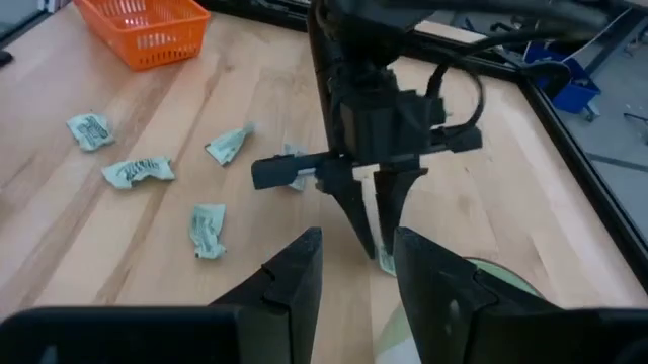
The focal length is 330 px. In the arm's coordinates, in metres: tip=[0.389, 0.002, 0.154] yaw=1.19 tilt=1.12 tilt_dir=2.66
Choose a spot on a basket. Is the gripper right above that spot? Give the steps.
Basket: pixel (152, 29)
Spot straight below the gripper: below the picture
Gap right in the picture ≈ -0.191 m
Gap up in the picture ≈ 0.310 m
Picture right, in the arm's axes = (cos(yaw), sin(yaw)) = (cos(1.19), sin(1.19)) = (0.372, 0.928)
Picture up, in the arm's axes = (-sin(yaw), cos(yaw)) = (-0.928, 0.372)
Move = gap right · picture right + gap up · picture up = -0.191 · (0.372, 0.928) + 0.310 · (-0.928, 0.372) = (-0.359, -0.062) m
New position = tip + move = (0.389, 0.002) + (-0.359, -0.062) = (0.030, -0.060) m
Distance to move = √((-0.359)² + (-0.062)²) = 0.364 m
Lined up (within 0.02 m)? 0.364 ≥ 0.02, so no
